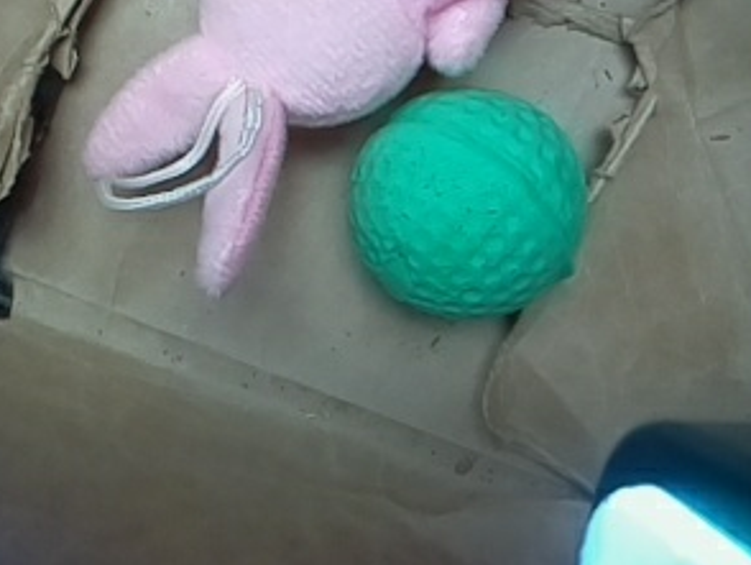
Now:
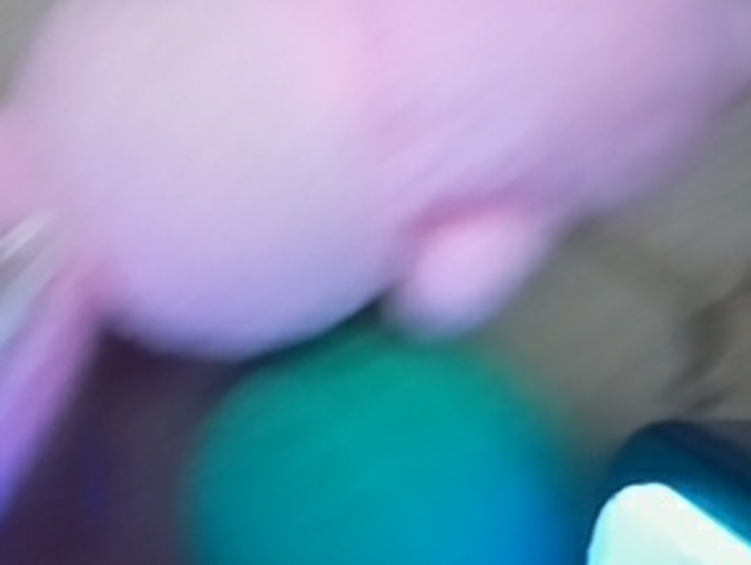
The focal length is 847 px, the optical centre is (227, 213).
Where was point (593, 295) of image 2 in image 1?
[553, 47]
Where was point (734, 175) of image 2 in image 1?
out of view
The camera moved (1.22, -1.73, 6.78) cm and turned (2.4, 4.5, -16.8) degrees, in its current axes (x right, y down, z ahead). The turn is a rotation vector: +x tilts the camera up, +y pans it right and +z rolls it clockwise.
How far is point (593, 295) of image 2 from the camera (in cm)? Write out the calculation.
In image 1: (553, 47)
Lens distortion: small
Corrected for the turn = (553, 47) rotated by (-2.4, -4.5, 16.8) degrees = (506, 175)
Disparity in y = 175 - 295 = -120 px
Pixels from centre = 175 - 213 = -38 px
Depth = (focal length * move down - pixels from centre * move ahead) / disparity = (847 * (-1.73) - (-38) * 6.78) / (-120) = (-1465.31 - (-257.64)) / (-120) = -1207.67 / (-120) = 10.1 cm
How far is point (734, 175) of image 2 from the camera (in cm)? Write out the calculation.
In image 1: out of view, so can't triangulate
Depth: about 9.9 cm
